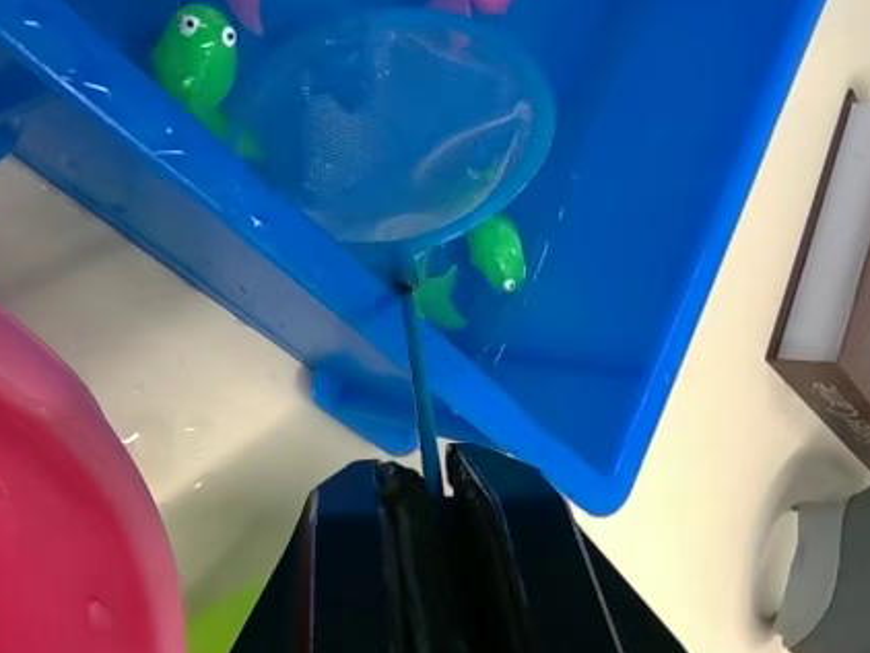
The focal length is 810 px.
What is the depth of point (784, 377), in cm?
42.4
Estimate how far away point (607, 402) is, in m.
0.202
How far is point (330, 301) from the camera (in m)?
0.142
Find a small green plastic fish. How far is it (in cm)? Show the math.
Pixel: (194, 58)
Edge pixels: (150, 58), (234, 73)
Size in pixels = √((234 - 150)² + (73 - 58)²) = 85 px
True size ≈ 1.9 cm
Distance from the camera = focal length × true size / size in pixels = 810 × 1.9 / 85 = 18.1 cm
